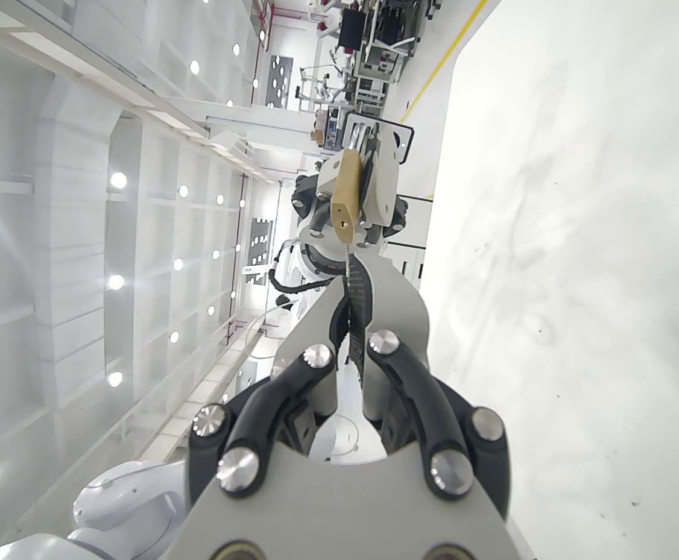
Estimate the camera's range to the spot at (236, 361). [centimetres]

~680.3 centimetres

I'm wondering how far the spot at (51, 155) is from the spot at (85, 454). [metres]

~4.181 metres

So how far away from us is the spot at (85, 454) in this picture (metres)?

~3.929 metres

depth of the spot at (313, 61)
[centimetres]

~624.8 centimetres

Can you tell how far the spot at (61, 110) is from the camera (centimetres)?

~303.0 centimetres

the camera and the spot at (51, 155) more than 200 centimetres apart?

Yep

